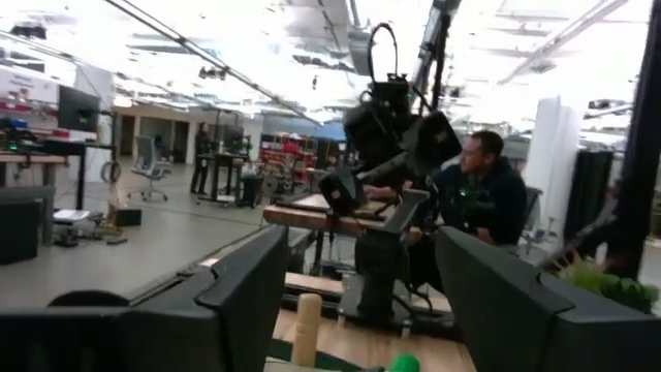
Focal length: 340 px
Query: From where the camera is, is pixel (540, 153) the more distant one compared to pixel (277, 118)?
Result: Nope.
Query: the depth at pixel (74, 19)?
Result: Approximately 465 cm.
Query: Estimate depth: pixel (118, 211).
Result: Approximately 392 cm.
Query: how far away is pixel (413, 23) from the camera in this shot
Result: Approximately 378 cm.
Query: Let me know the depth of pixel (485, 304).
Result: Approximately 8 cm.
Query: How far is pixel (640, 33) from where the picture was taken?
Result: Approximately 356 cm.
